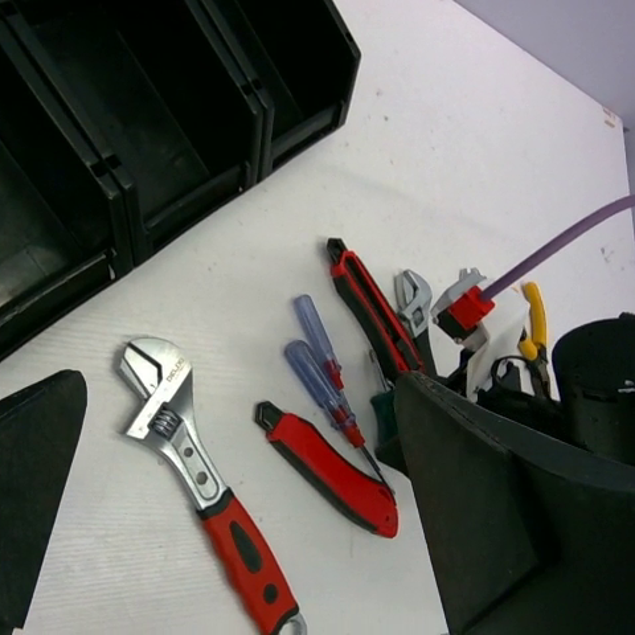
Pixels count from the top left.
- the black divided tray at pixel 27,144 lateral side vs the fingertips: left
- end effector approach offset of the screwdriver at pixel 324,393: 13.6 centimeters
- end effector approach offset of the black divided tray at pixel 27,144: 18.7 centimeters
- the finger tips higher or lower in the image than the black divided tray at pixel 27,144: lower
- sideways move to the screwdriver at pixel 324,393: right: 5.8 centimeters
